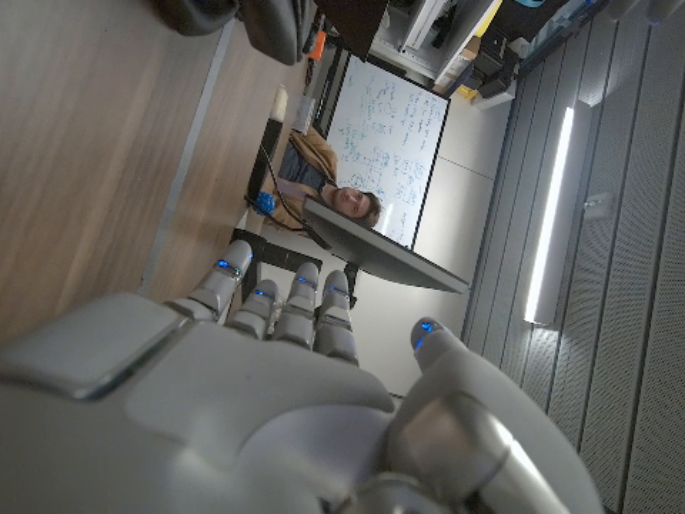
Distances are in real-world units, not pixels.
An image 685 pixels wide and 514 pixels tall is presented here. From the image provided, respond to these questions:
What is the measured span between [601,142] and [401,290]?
4.736 ft

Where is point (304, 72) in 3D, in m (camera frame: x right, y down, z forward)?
(-0.132, -0.605, 1.141)

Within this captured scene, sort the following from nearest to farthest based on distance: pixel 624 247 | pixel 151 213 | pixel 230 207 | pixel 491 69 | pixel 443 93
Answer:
pixel 151 213 → pixel 230 207 → pixel 624 247 → pixel 491 69 → pixel 443 93

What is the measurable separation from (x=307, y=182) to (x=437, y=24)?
5.030 ft

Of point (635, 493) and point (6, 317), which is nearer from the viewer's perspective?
point (6, 317)

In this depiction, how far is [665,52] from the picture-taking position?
1464mm

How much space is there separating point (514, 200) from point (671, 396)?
143.0 centimetres

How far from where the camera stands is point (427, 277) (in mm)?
640

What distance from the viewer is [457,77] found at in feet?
7.34

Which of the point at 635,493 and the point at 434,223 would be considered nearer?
the point at 635,493

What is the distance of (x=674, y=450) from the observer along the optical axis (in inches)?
41.45

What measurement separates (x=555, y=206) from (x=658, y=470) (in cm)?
114.0

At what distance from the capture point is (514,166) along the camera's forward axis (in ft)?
7.74

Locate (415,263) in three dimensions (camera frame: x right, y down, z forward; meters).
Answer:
(0.148, 0.012, 0.627)

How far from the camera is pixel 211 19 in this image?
0.19 meters

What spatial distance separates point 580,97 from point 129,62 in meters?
2.49

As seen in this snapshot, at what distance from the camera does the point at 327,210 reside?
1.975ft

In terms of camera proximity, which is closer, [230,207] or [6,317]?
[6,317]

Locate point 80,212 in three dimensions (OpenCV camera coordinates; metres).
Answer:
(-0.121, -0.019, 0.151)

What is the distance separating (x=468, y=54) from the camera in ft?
6.69

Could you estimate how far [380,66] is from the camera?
7.194 ft

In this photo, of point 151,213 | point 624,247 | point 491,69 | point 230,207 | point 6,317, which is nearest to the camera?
point 6,317

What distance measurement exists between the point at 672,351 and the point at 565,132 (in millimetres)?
1150
